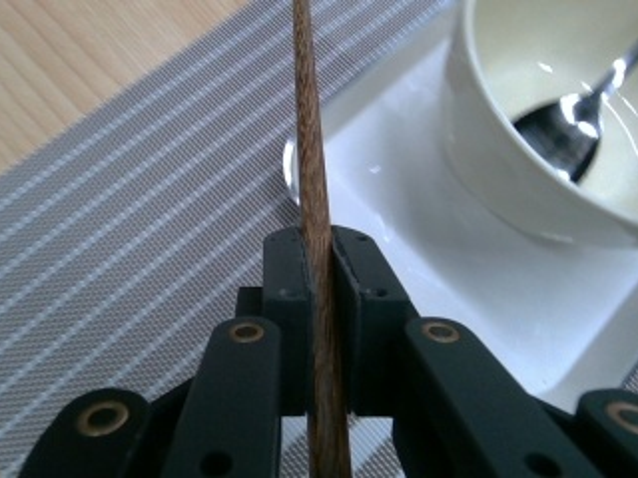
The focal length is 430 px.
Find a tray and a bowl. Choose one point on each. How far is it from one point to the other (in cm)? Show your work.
Tray: pixel (567, 305), depth: about 17.5 cm
Bowl: pixel (537, 48), depth: about 19.1 cm
Gap across the image: about 11.2 cm
Depth gap = 19.1 - 17.5 = 1.6 cm
Straight-line distance = sqrt(gap across the image^2 + depth gap^2) = sqrt(11.2^2 + 1.6^2) = 11.3 cm
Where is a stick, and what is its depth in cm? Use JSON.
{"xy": [325, 417], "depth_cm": 8.2}
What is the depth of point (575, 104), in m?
0.169
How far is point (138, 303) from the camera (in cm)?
17.2
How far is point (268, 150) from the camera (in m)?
0.194
